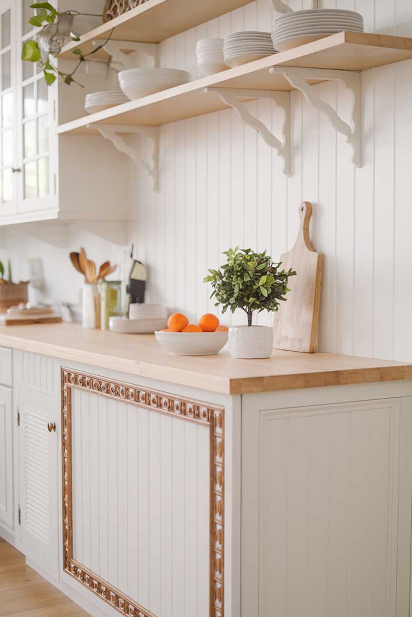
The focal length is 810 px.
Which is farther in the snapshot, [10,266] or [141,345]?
[10,266]

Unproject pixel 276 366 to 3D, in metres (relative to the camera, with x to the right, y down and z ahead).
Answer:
(0.18, 0.15, 2.14)

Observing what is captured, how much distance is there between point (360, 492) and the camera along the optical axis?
212cm

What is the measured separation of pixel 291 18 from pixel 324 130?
418 millimetres

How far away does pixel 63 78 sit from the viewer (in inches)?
134

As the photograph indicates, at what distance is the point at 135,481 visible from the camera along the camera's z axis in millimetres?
2383

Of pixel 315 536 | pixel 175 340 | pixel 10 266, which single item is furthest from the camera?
pixel 10 266

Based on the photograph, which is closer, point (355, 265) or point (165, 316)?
point (355, 265)

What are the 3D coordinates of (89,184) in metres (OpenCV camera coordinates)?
(-0.51, -0.54, 3.54)

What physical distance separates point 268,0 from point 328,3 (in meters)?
0.28

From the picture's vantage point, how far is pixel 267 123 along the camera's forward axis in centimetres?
270

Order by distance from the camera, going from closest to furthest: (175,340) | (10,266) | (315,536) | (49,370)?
(315,536), (175,340), (49,370), (10,266)

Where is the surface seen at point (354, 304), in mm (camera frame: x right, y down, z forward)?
(431, -11, 2357)

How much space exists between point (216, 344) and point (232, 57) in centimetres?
84

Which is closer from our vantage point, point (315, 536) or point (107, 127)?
point (315, 536)

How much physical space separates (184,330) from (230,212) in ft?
2.01

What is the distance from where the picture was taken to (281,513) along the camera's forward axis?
1988 mm

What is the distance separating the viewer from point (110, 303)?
11.7 ft

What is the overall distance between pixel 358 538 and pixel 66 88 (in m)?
2.27

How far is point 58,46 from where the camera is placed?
10.8 ft

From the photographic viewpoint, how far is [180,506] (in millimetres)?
2159

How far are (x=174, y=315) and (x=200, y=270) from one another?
646mm

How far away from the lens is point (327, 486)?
206 cm
